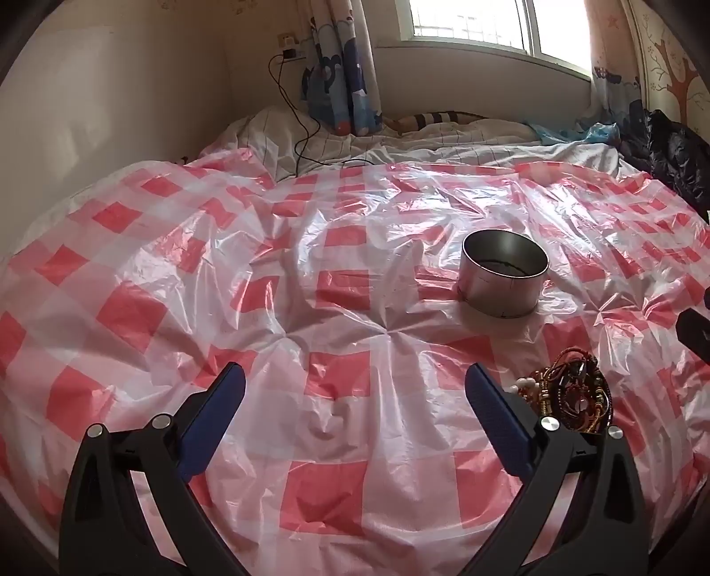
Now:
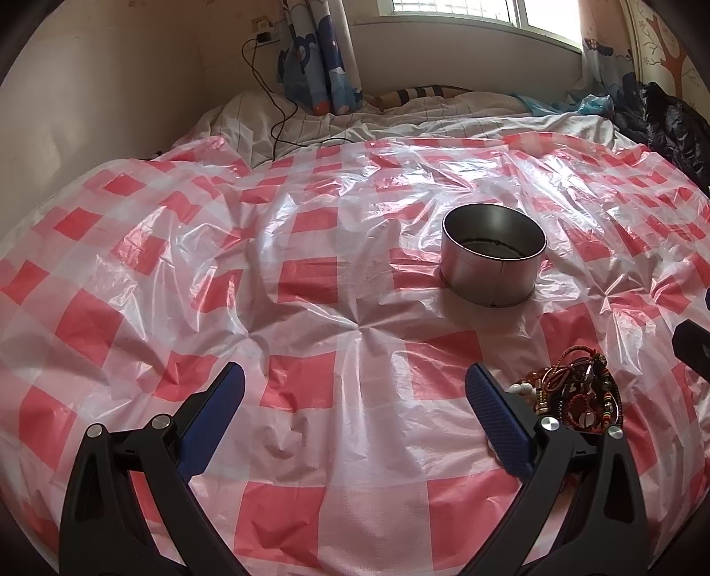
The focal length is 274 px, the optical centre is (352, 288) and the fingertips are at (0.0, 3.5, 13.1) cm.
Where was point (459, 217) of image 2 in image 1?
[476, 241]
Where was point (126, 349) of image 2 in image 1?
[169, 339]
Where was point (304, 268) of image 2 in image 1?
[339, 278]
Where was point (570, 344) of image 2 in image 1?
[567, 347]
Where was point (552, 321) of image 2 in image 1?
[552, 330]
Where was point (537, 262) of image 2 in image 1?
[540, 281]
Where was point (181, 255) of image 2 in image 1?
[220, 258]
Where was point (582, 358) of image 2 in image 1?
[577, 358]
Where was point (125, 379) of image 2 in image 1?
[166, 367]
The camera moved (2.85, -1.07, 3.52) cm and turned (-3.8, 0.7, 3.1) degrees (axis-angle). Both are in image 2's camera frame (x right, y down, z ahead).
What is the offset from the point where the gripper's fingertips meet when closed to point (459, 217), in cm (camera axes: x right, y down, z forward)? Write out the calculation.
Same point in image 1: (476, 241)
Lens distortion: too large to triangulate
Estimated depth ~ 24.9 cm
Right of the camera ~ 10.6 cm
Down from the camera ~ -7.0 cm
Offset = (right, down, depth) - fingertips = (10.6, -7.0, 24.9) - (0.0, 3.5, 13.1) = (10.6, -10.5, 11.8) cm
Would the fingertips close on that exact spot? no
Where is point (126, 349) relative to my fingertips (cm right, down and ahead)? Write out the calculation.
Same point in image 1: (169, 339)
Lens distortion: too large to triangulate
Estimated depth ~ 17.4 cm
Right of the camera ~ -19.7 cm
Down from the camera ~ 5.3 cm
Offset = (right, down, depth) - fingertips = (-19.7, 5.3, 17.4) - (0.0, 3.5, 13.1) = (-19.7, 1.8, 4.3) cm
Would the fingertips close on that exact spot? no
